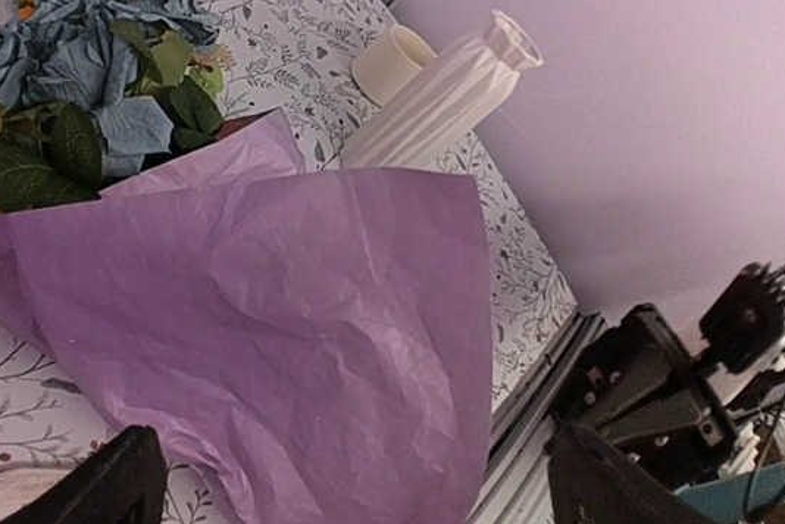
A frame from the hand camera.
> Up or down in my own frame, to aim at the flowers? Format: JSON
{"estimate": "up"}
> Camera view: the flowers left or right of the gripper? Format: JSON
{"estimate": "left"}
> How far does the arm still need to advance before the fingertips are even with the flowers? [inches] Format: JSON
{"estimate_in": 6.8}
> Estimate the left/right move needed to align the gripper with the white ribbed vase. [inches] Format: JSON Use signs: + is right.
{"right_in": 3.2}
